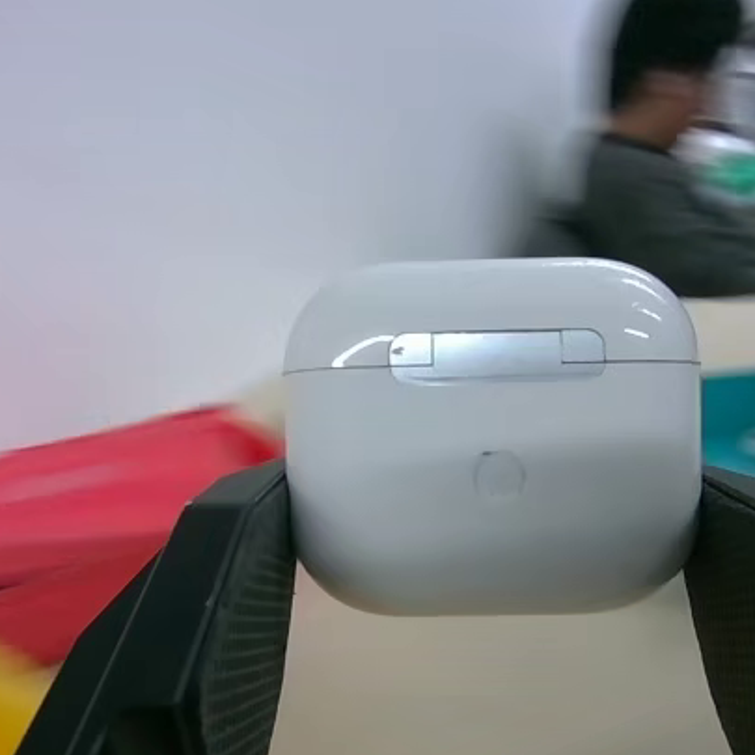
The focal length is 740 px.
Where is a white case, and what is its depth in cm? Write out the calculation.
Location: (494, 416)
Edges: (285, 440), (699, 433)
Apparent size = √((699 − 285)² + (440 − 433)²) = 414 px
Physical size ≈ 5.1 cm
Depth = focal length × physical size / apparent size = 740 × 5.1 / 414 = 9.1 cm
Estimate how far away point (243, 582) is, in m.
0.073
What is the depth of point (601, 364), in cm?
8.7
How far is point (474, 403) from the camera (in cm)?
8.7
